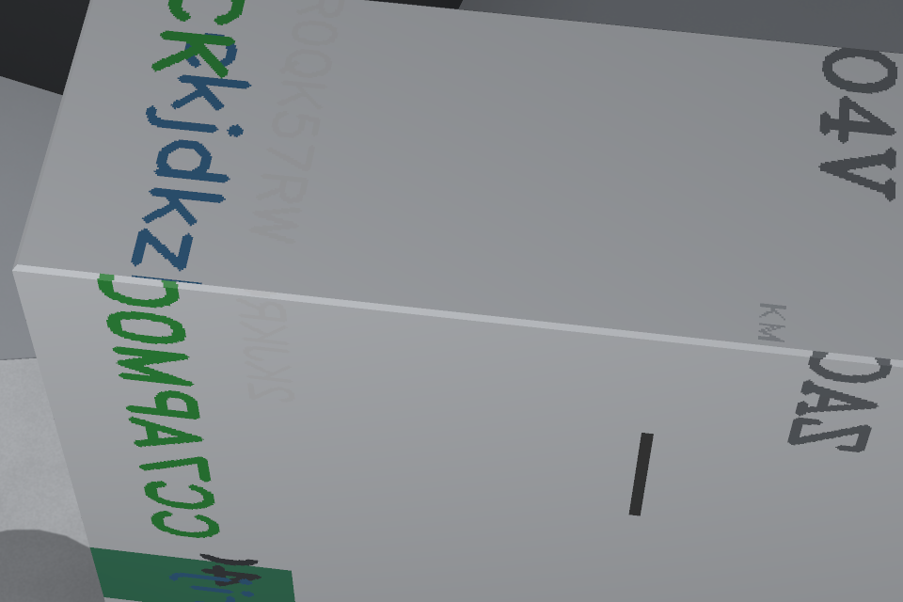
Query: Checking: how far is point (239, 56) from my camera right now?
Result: About 38.9 cm from the camera.
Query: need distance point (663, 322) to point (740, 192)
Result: Straight line: 3.0 cm.
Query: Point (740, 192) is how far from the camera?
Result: It's roughly 37.3 cm from the lens.
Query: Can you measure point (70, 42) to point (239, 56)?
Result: I get 18.7 cm.
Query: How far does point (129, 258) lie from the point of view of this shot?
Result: Point (129, 258) sits about 36.4 cm away.
